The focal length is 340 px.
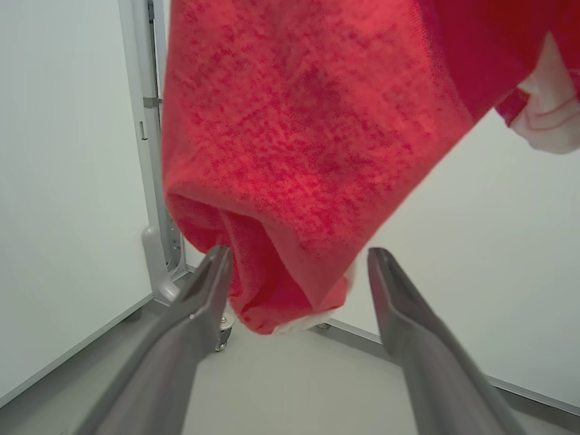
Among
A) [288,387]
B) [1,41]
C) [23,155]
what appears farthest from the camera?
[288,387]

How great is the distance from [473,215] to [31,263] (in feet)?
2.395

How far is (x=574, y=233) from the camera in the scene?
1.698 ft

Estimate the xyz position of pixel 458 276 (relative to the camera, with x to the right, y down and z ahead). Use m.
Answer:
(0.309, 0.109, 0.620)

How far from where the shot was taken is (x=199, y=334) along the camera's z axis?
0.085 meters

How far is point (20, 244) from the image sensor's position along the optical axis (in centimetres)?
51.0

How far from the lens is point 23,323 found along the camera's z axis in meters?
0.542

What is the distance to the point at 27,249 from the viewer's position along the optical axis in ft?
1.709

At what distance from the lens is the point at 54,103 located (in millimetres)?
507

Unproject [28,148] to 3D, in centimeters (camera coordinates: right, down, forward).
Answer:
(-38.4, -10.2, 49.0)

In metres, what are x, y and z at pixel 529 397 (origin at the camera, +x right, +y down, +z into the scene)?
(0.469, 0.352, 0.641)

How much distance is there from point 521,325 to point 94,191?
80.3 centimetres

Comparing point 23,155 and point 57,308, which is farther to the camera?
point 57,308

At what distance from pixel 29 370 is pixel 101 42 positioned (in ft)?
1.870

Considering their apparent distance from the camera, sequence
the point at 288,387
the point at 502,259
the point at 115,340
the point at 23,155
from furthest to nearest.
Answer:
the point at 115,340 > the point at 288,387 > the point at 502,259 > the point at 23,155

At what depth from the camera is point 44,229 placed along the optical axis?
1.771 feet

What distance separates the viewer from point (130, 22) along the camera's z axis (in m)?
0.585

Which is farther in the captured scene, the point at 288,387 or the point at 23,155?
the point at 288,387

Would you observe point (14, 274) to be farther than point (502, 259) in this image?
No

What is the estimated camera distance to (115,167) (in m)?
0.634

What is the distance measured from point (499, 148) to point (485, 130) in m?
0.035

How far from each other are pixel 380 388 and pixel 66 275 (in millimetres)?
659

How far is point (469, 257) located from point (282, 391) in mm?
450
